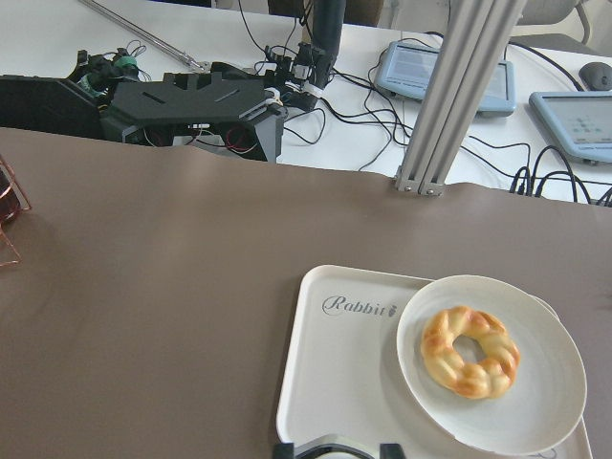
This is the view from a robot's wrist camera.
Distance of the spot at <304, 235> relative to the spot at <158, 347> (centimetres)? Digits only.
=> 22.6
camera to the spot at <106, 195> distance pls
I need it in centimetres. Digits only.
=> 60.8
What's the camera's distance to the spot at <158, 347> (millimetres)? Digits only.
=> 477
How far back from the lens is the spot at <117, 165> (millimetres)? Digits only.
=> 646
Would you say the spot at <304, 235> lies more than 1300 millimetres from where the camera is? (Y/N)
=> N.
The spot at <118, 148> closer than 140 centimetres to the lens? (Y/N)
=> Y.
